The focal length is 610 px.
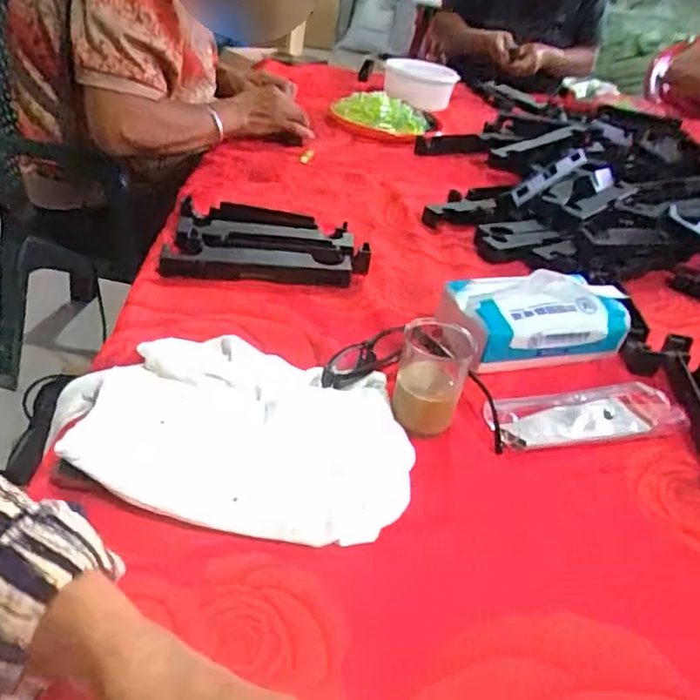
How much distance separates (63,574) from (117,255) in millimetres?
846

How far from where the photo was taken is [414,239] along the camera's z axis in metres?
0.767

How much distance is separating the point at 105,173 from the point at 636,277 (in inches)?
29.20

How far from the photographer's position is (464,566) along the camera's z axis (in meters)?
0.381

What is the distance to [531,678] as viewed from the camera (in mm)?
326

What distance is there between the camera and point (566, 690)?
0.323m

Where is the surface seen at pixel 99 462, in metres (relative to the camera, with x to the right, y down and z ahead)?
(-0.154, 0.070, 0.378)

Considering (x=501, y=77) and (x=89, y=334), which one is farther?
(x=501, y=77)

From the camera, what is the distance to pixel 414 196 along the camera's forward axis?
861 millimetres

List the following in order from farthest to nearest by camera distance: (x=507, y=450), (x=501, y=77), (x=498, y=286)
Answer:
(x=501, y=77) → (x=498, y=286) → (x=507, y=450)

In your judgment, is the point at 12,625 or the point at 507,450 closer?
the point at 12,625

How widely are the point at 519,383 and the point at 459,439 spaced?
116 millimetres

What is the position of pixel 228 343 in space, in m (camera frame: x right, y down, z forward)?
(-0.101, -0.005, 0.507)

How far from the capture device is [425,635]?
33.8cm

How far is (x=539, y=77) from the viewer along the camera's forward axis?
59.84 inches

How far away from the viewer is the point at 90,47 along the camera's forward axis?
29.77 inches

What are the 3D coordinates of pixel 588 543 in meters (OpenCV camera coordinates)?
(0.158, 0.128, 0.403)

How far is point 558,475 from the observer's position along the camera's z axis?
45.0 cm

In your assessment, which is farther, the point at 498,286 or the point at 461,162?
the point at 461,162

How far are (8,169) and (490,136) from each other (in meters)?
0.787

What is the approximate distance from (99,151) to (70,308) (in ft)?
1.439

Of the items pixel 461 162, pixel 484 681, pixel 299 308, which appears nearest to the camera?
pixel 484 681

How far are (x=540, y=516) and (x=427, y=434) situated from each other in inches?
3.99
